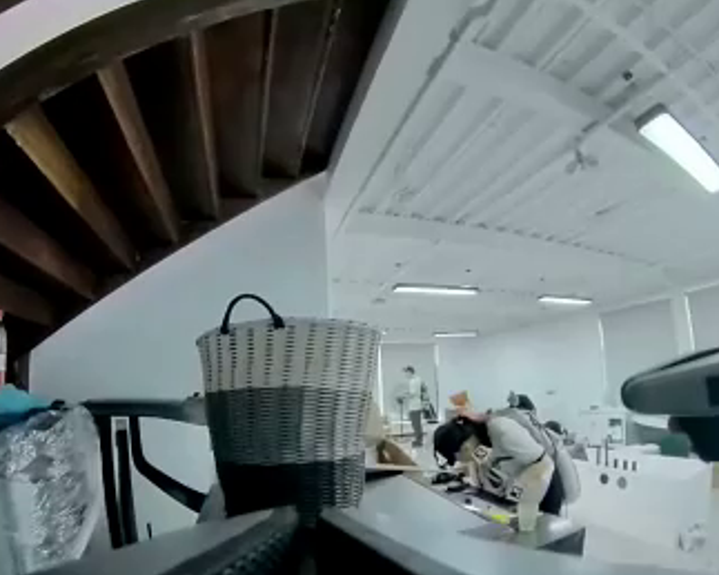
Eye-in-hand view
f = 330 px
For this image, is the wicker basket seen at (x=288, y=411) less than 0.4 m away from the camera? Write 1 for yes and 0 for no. 0
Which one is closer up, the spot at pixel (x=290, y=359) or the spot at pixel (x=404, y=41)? the spot at pixel (x=290, y=359)
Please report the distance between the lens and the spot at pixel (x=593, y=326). 5.85 m
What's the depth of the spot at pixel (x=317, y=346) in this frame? 0.64 m
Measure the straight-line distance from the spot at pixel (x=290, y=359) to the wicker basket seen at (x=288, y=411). 0.10 m
